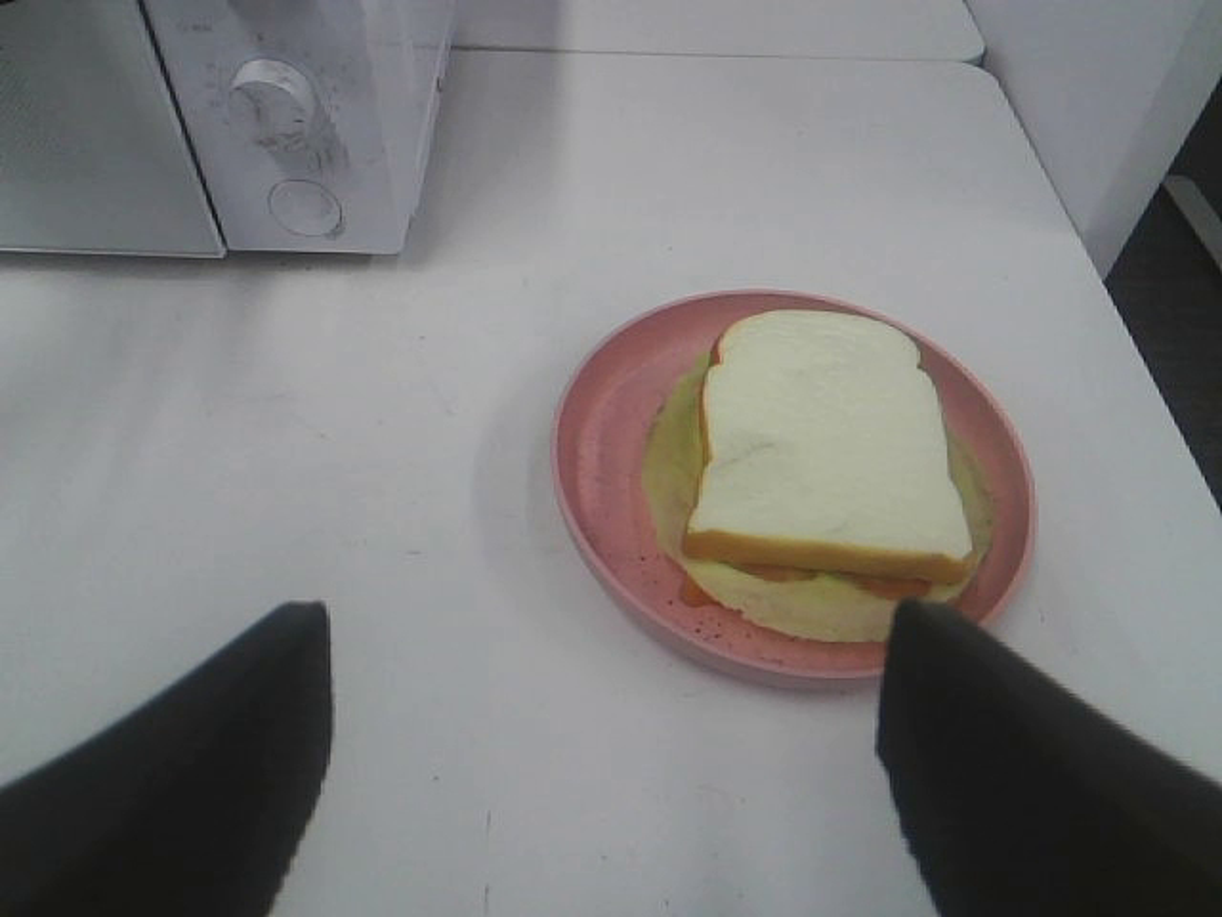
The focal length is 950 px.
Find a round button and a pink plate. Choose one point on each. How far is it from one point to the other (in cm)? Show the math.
Round button: at (302, 209), depth ~ 49.2 cm
Pink plate: at (617, 392), depth ~ 46.1 cm
Difference in the image plane ~ 18.7 cm
Depth difference = 49.2 - 46.1 = 3.1 cm
Straight-line distance = sqrt(difference in the image plane**2 + depth difference**2) = sqrt(18.7**2 + 3.1**2) = 19.0 cm
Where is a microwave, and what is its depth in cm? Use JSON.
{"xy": [205, 128], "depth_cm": 45.7}
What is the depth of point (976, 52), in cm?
70.7
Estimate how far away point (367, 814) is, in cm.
34.2
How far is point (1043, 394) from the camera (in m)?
0.487
